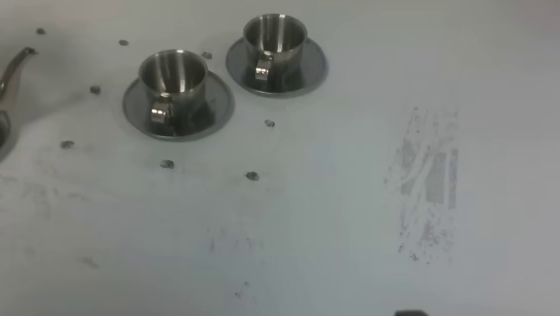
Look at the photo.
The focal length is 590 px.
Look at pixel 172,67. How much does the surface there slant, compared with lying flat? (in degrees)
46
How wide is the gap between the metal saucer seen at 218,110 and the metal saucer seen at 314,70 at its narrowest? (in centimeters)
1.3
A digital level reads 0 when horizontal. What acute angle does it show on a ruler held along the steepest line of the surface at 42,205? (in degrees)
0
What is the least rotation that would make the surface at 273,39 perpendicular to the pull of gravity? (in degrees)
46
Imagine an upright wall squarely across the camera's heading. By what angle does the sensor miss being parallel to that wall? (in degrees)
46
